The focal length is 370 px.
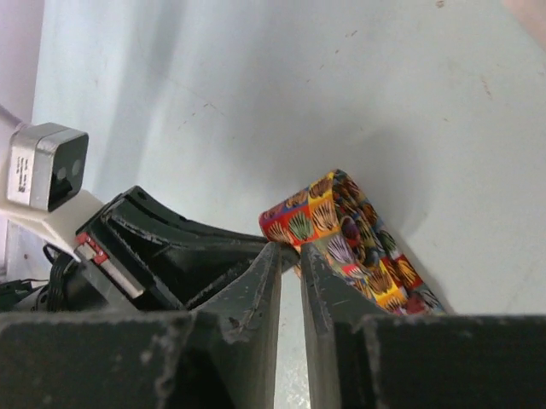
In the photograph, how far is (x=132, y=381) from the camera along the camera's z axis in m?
0.031

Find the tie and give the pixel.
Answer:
(345, 217)

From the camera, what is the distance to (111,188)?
0.476 meters

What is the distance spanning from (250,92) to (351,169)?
4.51 inches

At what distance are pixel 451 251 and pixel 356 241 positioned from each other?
0.196 ft

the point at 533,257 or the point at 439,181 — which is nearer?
the point at 533,257

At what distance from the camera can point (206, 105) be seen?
13.69 inches

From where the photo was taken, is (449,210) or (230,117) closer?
(449,210)

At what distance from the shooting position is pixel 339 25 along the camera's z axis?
0.253m

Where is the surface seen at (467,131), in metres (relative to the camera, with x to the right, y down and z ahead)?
(0.115, -0.043, 0.210)

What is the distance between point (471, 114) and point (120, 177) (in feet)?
1.292

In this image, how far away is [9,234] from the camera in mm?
748

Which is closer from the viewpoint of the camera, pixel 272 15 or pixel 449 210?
pixel 449 210

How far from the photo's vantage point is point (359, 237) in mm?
238

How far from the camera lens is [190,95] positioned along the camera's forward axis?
0.360 metres

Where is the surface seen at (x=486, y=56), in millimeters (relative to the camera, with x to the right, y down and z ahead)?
(120, -83, 198)

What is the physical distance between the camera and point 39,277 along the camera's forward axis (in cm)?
67.7

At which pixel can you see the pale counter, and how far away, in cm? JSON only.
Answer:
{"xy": [224, 103], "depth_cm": 33.2}

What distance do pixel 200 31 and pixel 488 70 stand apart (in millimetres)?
250
